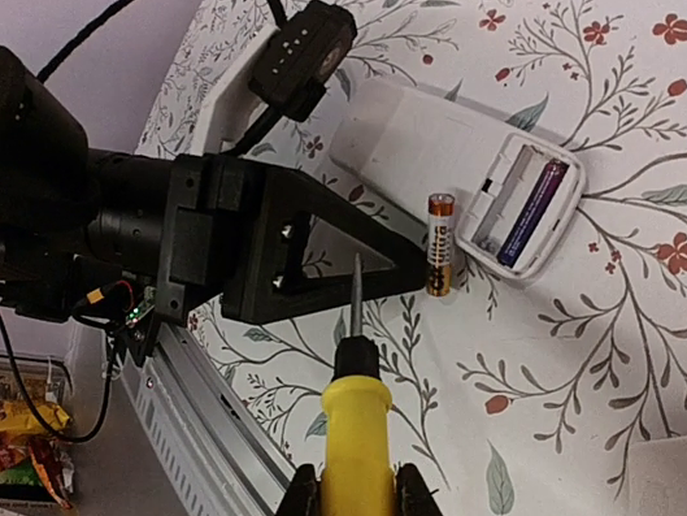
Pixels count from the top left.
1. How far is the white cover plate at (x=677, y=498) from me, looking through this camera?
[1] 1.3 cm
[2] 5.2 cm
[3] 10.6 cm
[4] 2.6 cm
3
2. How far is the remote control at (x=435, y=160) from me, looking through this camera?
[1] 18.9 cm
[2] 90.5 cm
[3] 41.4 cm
1
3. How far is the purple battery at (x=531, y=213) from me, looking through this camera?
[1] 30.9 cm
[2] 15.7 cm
2
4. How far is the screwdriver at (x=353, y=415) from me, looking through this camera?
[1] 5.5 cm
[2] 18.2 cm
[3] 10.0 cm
3
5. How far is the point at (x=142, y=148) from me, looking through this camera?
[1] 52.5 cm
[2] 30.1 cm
1
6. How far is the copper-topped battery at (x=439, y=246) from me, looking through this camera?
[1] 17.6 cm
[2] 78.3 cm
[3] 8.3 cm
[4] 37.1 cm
1
